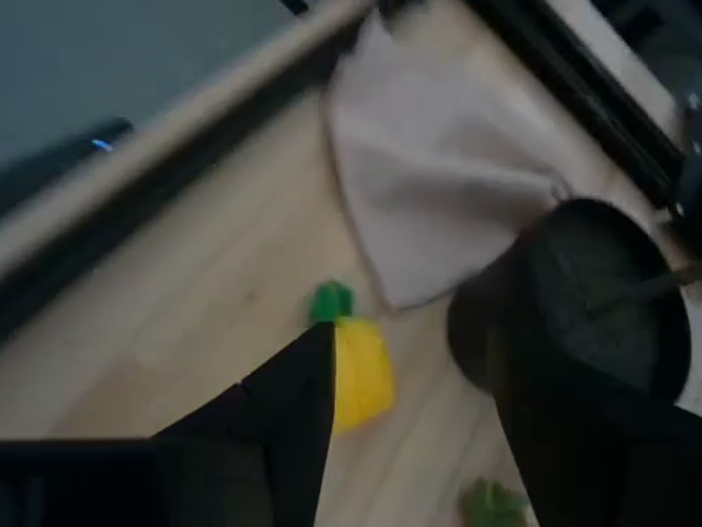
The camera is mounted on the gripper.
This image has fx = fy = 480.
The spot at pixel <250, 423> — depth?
Approximately 6.3 cm.
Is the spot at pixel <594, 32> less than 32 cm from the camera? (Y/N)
N.
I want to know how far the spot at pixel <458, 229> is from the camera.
Approximately 32.8 cm.
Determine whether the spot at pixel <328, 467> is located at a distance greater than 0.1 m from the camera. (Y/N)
Y.
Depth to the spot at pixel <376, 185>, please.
Approximately 30.4 cm.
